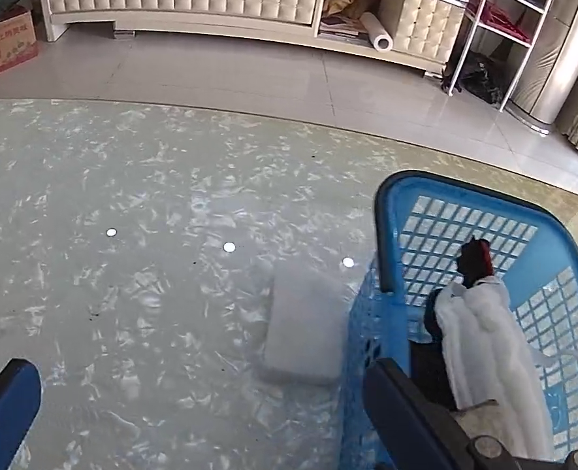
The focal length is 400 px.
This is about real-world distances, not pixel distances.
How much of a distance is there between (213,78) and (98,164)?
1011mm

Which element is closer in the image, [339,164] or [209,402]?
[209,402]

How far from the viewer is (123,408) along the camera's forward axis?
0.238m

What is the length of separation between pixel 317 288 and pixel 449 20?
1.522 meters

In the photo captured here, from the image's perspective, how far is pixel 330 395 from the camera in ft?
0.904

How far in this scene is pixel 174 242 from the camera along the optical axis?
33.1cm

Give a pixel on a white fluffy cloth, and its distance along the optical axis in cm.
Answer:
[492, 359], 20.4 cm

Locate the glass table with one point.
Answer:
(100, 325)

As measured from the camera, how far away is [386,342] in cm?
17.2

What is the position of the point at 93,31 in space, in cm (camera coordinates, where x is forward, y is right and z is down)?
(139.7, -78.7, -88.7)

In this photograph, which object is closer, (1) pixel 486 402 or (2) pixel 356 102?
(1) pixel 486 402

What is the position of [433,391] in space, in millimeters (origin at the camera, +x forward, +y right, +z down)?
(224, 94, 94)

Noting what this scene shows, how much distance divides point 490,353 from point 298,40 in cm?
147.9

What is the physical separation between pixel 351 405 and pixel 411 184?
14.3cm

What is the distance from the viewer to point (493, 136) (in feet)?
4.713

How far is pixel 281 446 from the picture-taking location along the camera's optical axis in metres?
0.246

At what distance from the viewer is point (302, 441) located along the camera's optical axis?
25.1cm

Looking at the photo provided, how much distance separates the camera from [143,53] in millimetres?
1316
